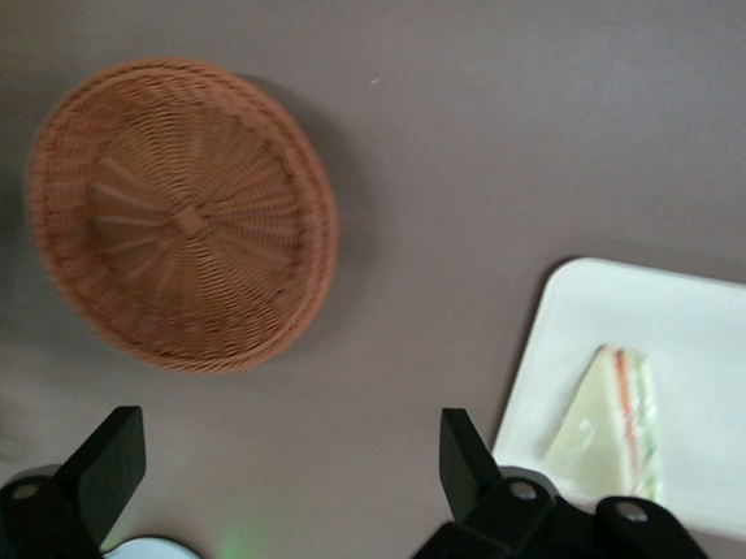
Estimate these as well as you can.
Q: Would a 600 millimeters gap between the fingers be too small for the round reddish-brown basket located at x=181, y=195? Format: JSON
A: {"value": false}
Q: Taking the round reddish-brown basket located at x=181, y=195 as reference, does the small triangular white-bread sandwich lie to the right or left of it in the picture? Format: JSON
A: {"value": "right"}
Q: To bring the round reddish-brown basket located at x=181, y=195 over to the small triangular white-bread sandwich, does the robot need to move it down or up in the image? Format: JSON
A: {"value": "down"}
